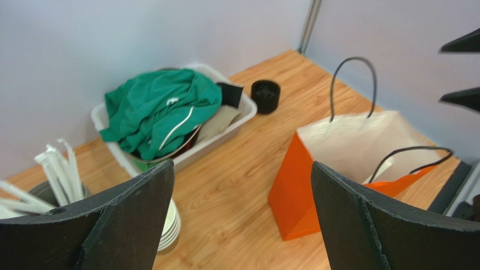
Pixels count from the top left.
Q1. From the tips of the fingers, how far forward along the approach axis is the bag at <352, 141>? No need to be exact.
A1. Looks like 23 centimetres.

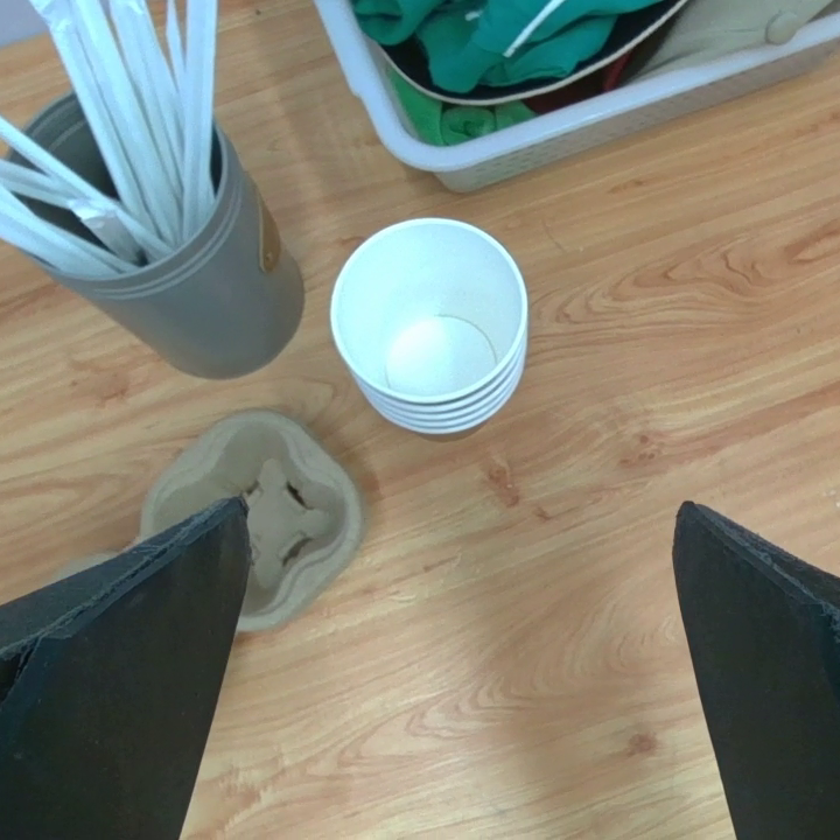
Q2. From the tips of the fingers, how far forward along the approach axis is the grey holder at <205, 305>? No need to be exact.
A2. Looks like 21 centimetres.

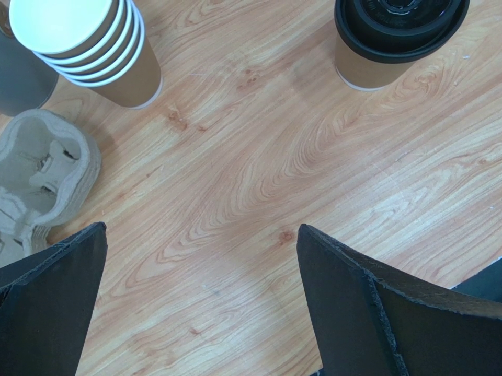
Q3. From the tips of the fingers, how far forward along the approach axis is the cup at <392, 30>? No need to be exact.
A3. Looks like 15 centimetres.

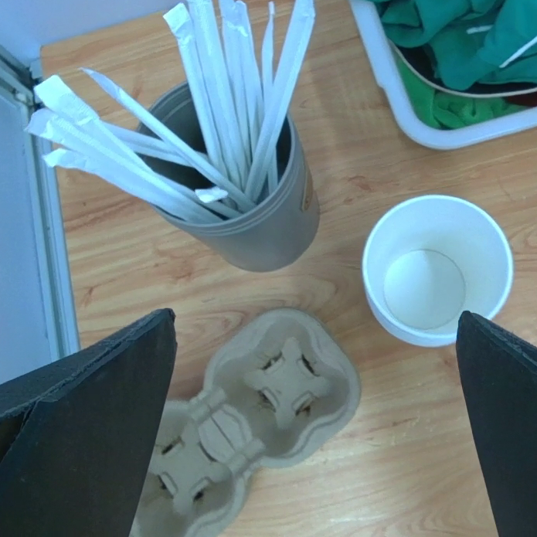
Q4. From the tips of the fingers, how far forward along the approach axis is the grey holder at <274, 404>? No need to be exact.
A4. Looks like 9 centimetres.

